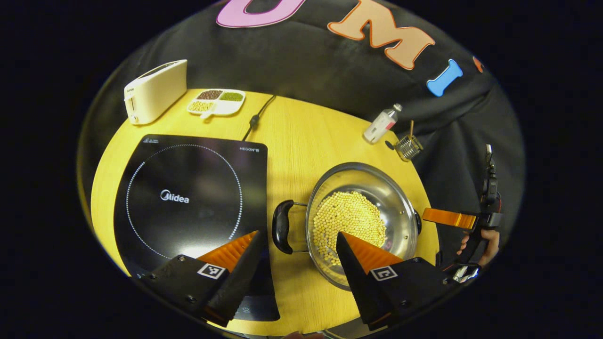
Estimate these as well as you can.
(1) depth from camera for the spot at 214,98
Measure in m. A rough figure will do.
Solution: 0.34 metres
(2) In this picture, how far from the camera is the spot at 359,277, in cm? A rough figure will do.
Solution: 7 centimetres
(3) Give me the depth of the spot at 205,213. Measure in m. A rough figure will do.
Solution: 0.15 metres
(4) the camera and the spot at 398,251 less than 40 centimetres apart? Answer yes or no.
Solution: Yes
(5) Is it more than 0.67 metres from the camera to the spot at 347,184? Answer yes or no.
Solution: No
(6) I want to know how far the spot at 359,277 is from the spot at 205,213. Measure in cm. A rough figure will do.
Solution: 18 centimetres
